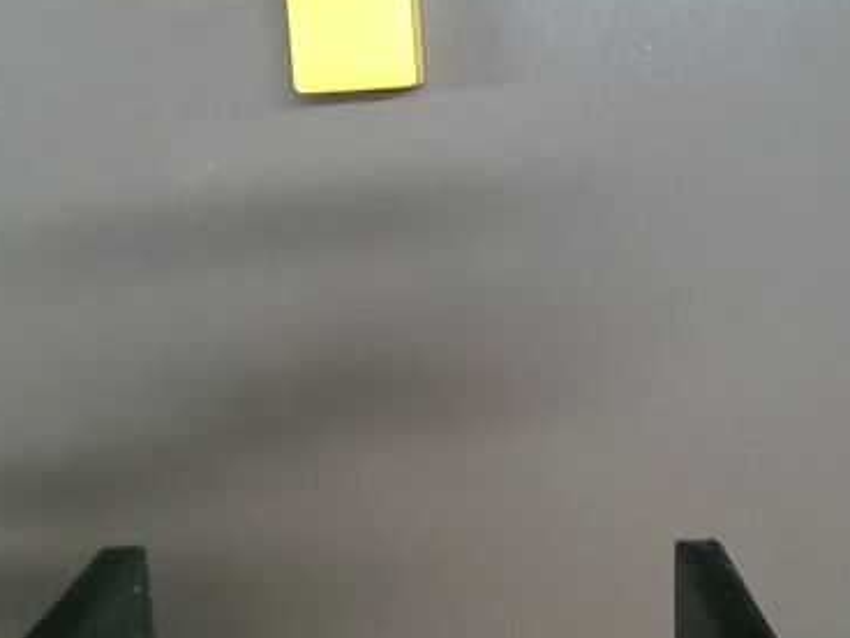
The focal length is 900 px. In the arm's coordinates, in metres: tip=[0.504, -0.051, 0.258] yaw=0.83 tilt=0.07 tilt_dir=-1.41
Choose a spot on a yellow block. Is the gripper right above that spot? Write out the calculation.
Yellow block: pixel (352, 12)
Spot straight below the gripper: (467, 268)
Error right in the image ≈ -0.045 m
Error up in the image ≈ 0.115 m
Image right, in the arm's axes = (cos(yaw), sin(yaw)) = (cos(0.83), sin(0.83)) = (0.675, 0.738)
Image up, in the arm's axes = (-sin(yaw), cos(yaw)) = (-0.738, 0.675)
Move = error right * image right + error up * image up = -0.045 * (0.675, 0.738) + 0.115 * (-0.738, 0.675) = (-0.115, 0.044) m
New position = tip + move = (0.504, -0.051) + (-0.115, 0.044) = (0.389, -0.007) m
Distance to move = sqrt((-0.115)^2 + 0.044^2) = 0.123 m
Lined up (within 0.02 m)? 0.123 >= 0.02, so no
